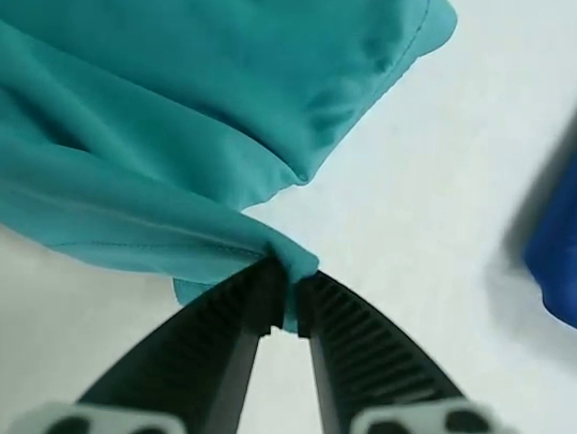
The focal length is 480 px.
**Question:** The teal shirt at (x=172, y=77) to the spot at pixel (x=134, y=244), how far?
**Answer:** 6.1 cm

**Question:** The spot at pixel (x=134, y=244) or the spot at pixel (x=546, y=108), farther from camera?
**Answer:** the spot at pixel (x=546, y=108)

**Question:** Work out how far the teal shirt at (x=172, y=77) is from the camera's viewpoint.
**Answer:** 17.5 cm

